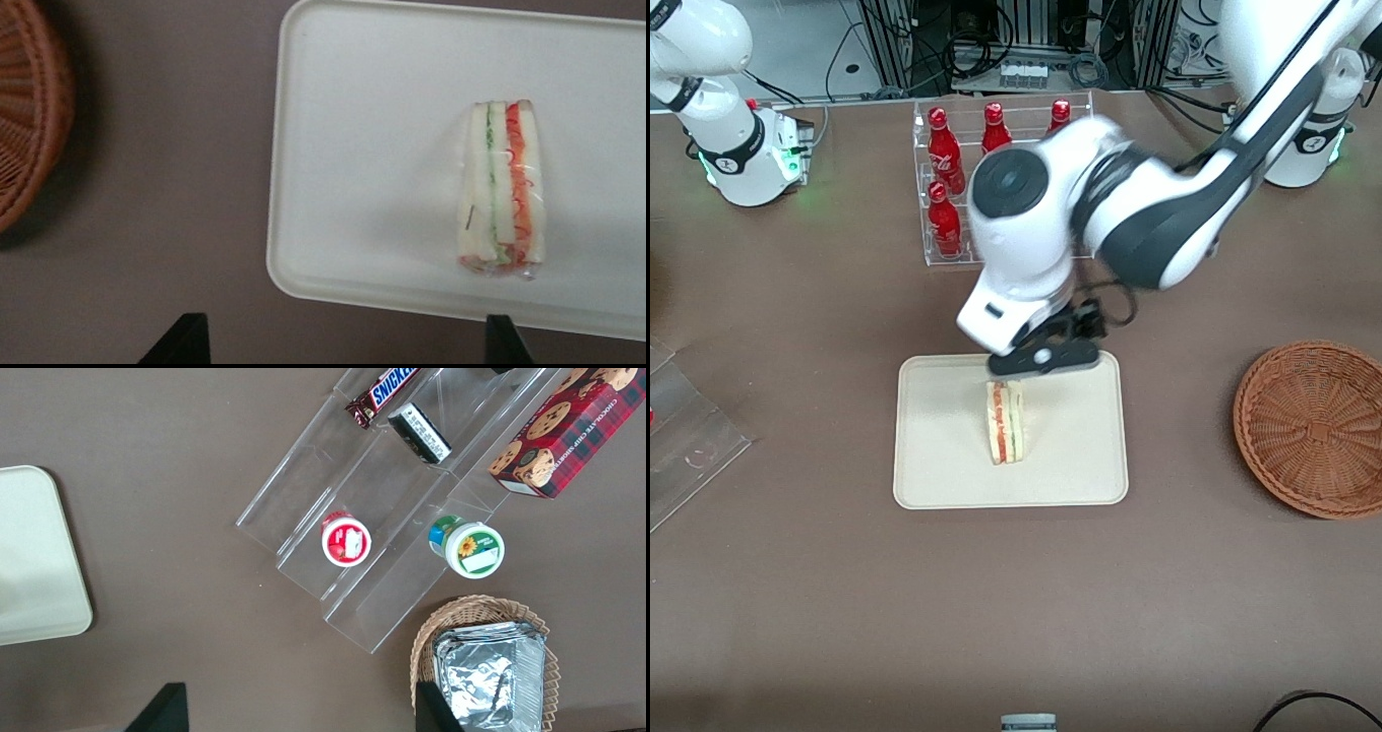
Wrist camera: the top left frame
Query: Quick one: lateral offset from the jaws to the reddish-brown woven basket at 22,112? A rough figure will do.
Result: left: 31cm
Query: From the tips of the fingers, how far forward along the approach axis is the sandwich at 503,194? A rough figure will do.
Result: 20cm
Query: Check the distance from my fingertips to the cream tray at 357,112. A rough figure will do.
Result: 26cm
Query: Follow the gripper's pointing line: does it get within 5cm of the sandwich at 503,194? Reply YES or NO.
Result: NO
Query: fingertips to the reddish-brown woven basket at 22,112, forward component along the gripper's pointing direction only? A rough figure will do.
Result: 27cm
